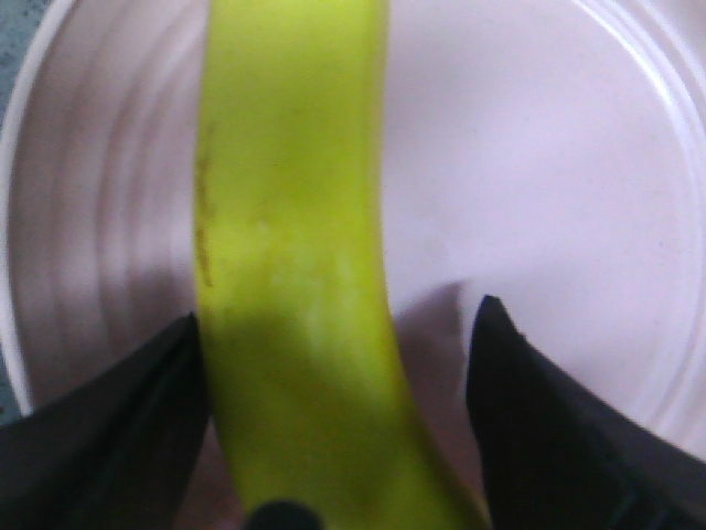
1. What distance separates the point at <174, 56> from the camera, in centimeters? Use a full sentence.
The distance from the camera to the point at <174, 56> is 13.0cm.
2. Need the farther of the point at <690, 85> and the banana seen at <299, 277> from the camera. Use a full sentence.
For the point at <690, 85> versus the banana seen at <299, 277>, the deeper object is the point at <690, 85>.
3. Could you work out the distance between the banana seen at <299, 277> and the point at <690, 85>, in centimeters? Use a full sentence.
distance from the banana seen at <299, 277> to the point at <690, 85> is roughly 12.2cm
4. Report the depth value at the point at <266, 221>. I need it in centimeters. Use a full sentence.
By my estimate, the point at <266, 221> is 9.6cm from the camera.
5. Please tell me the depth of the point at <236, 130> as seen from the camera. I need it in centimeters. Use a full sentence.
The depth of the point at <236, 130> is 9.8cm.
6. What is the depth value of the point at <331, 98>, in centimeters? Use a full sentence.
The distance between the lens and the point at <331, 98> is 10.0cm.
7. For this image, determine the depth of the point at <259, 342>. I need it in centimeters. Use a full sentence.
By my estimate, the point at <259, 342> is 9.7cm from the camera.
